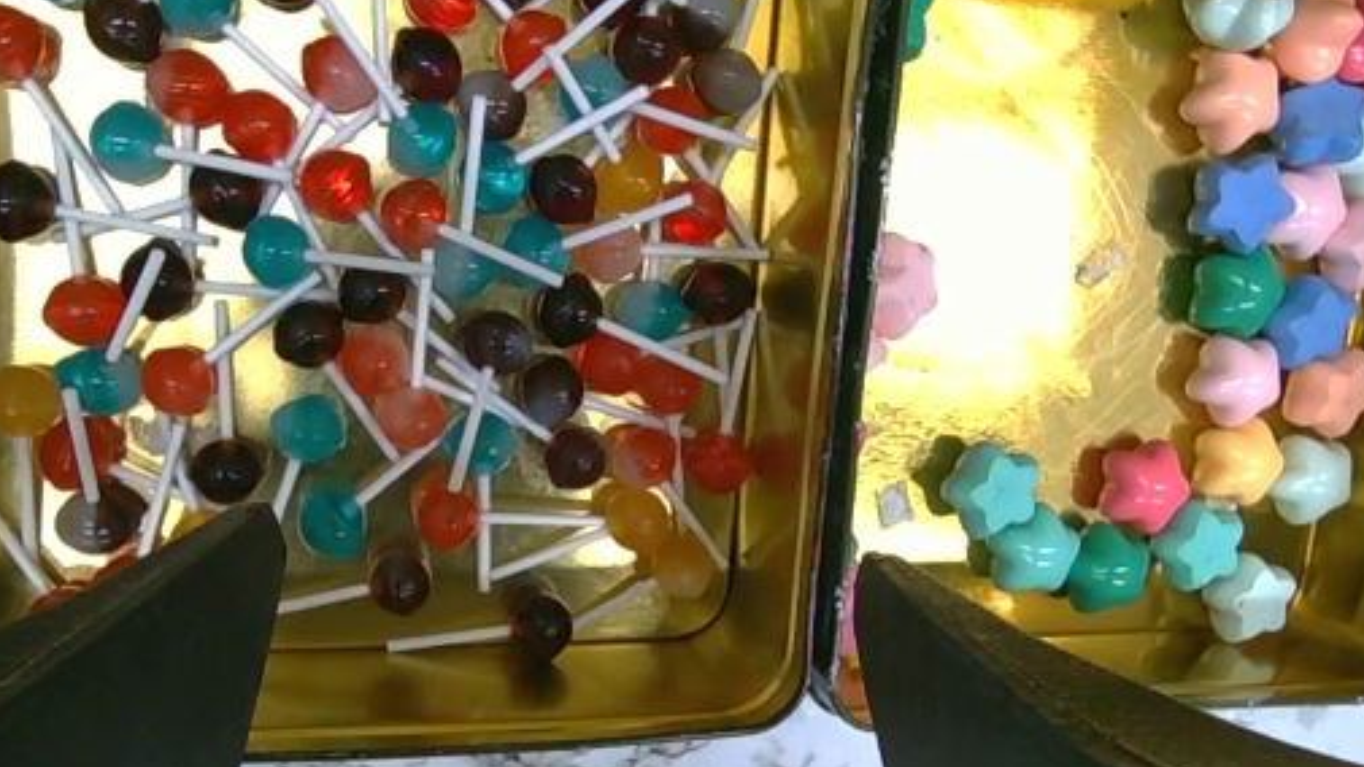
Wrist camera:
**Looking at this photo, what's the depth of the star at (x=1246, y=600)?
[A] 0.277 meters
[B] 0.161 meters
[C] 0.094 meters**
[A]

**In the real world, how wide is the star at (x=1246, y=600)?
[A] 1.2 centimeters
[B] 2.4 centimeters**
[B]

